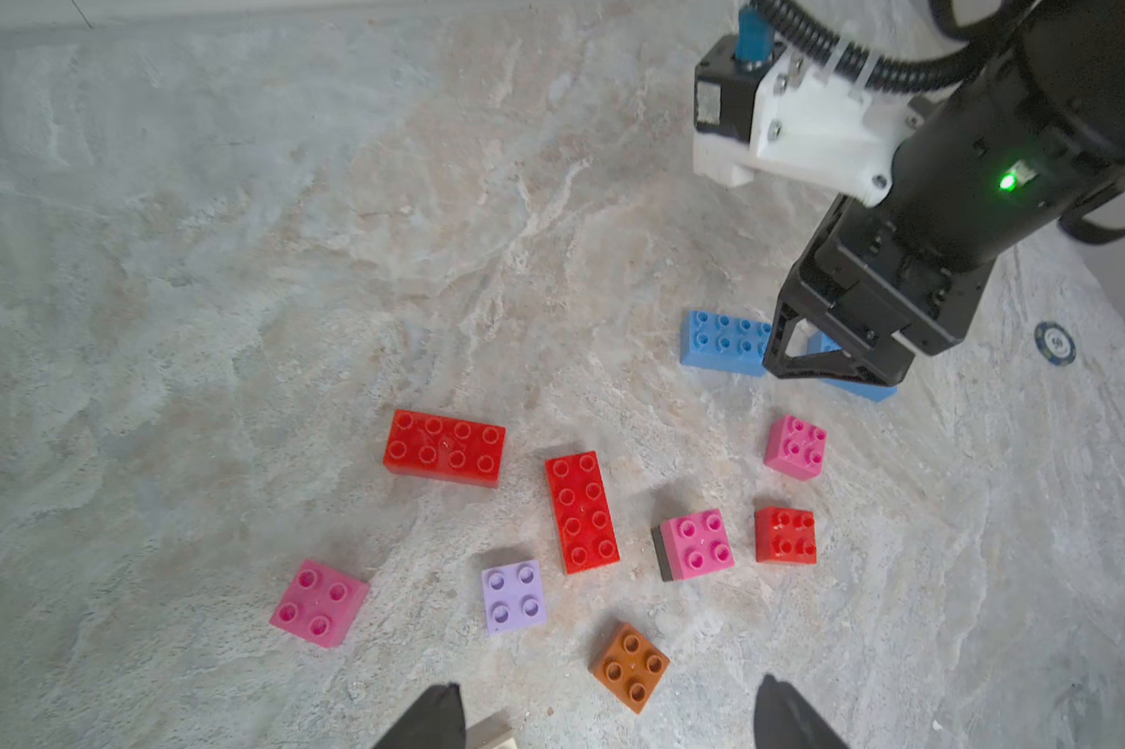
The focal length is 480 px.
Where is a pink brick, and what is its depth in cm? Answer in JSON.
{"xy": [317, 610], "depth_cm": 23.4}
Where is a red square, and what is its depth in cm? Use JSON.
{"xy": [783, 526], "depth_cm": 29.9}
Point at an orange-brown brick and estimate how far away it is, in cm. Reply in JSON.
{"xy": [629, 667], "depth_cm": 25.6}
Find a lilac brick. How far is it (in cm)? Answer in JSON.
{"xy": [514, 592], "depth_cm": 25.4}
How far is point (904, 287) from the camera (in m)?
0.20
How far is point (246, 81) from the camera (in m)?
0.33
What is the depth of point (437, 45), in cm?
37.2
